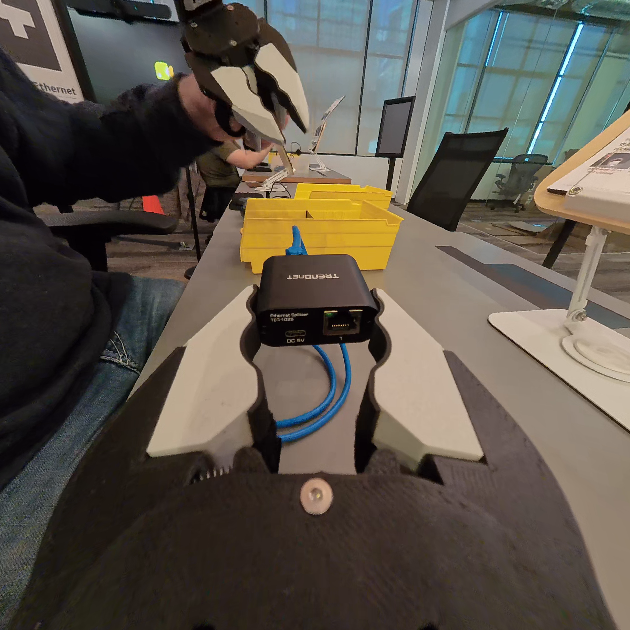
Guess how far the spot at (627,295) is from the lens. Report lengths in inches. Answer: 82.7
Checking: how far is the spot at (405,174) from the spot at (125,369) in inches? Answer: 226.1
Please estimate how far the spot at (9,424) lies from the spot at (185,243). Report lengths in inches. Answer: 110.5
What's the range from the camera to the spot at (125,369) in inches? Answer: 11.9
